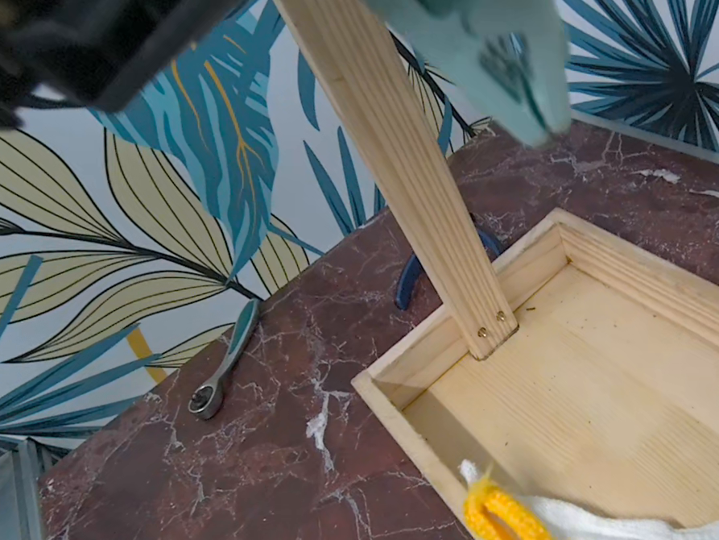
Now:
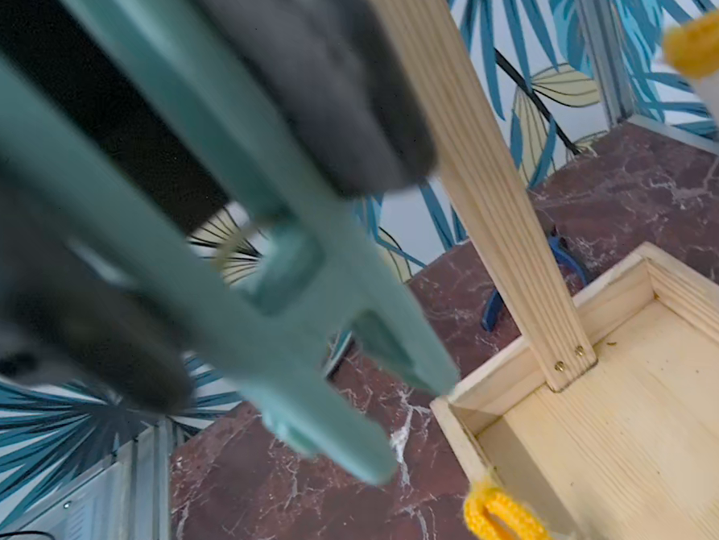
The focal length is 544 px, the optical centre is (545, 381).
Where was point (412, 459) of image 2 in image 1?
[334, 444]
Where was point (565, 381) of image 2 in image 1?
[489, 348]
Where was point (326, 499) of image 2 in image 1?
[240, 498]
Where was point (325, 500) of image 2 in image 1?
[239, 499]
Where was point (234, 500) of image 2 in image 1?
[127, 515]
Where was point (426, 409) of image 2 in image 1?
[344, 391]
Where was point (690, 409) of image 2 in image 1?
[612, 360]
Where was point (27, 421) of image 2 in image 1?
out of view
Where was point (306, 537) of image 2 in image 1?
out of view
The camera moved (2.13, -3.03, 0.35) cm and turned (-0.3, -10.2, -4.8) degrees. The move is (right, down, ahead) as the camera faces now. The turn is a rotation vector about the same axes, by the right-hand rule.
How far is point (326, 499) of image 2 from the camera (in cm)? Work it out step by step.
Same point in image 1: (240, 498)
Lens distortion: small, but non-square pixels can throw off triangulation
Depth ≈ 51.7 cm
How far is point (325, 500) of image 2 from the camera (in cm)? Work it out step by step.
Same point in image 1: (239, 499)
Lens distortion: small, but non-square pixels can throw off triangulation
Depth ≈ 51.5 cm
